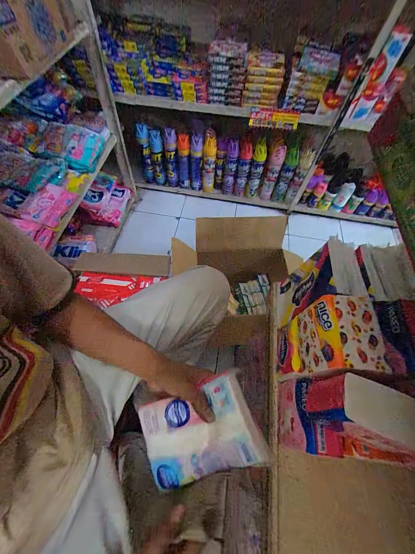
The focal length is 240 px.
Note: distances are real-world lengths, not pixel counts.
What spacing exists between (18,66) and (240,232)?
691 millimetres

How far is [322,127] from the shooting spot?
1.094m

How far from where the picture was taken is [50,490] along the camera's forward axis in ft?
1.033

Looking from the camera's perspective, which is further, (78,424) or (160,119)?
(160,119)

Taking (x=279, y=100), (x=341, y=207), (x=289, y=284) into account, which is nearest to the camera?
(x=289, y=284)

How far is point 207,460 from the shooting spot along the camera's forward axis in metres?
0.304

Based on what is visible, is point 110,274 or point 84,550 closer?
point 84,550

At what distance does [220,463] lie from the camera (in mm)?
299

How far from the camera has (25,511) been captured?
29.7 centimetres

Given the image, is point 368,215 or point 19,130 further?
point 368,215

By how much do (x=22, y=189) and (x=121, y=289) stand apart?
444 mm

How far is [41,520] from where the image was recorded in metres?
0.308

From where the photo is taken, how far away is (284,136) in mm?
1177

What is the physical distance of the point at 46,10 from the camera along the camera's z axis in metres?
0.547

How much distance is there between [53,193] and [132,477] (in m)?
0.856

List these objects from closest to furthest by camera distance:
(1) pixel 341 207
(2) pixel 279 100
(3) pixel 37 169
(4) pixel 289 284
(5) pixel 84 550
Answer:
(5) pixel 84 550 → (4) pixel 289 284 → (3) pixel 37 169 → (2) pixel 279 100 → (1) pixel 341 207

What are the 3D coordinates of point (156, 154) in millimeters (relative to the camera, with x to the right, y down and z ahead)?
(-282, -676, 1306)

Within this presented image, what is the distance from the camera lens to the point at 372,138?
1190mm

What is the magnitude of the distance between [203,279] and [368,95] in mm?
1119

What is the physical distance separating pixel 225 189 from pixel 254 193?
17.8 cm

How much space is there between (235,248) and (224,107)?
0.695 metres

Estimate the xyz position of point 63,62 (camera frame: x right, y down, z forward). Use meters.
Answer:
(-0.565, -0.840, 0.926)

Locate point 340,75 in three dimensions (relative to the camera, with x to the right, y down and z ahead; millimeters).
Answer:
(537, -817, 958)
